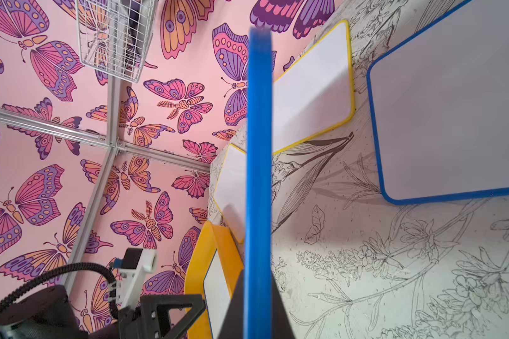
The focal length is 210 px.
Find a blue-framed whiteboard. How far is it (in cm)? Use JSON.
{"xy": [465, 88], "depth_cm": 23.3}
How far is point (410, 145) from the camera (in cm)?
26.8
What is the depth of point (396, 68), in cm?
30.6
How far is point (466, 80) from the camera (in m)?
0.234
